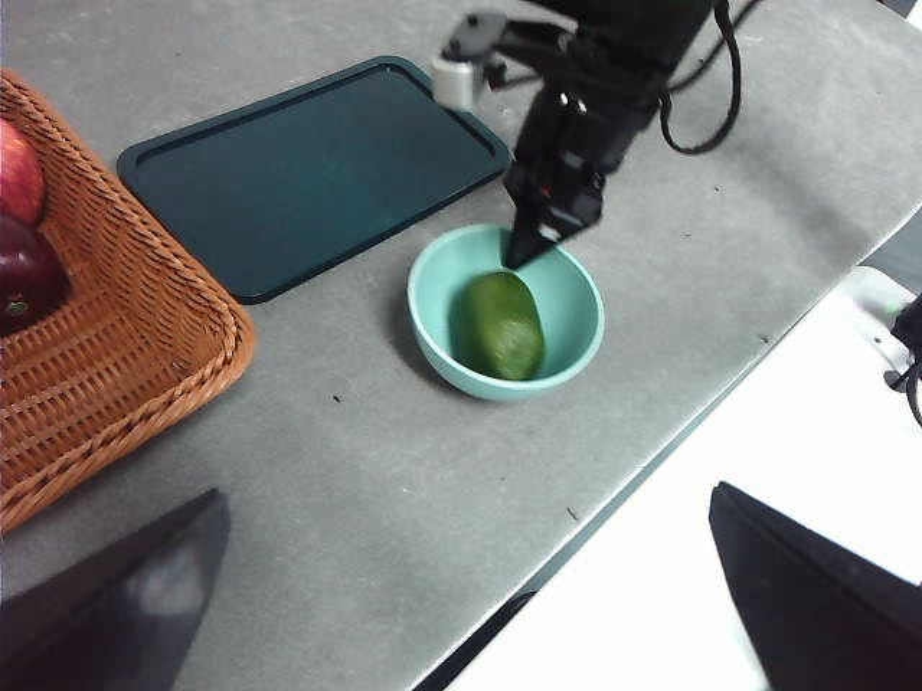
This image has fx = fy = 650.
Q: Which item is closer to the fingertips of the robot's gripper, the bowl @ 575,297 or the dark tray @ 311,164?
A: The bowl
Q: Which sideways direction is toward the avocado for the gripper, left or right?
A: Right
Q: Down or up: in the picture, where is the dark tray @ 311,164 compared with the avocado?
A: Up
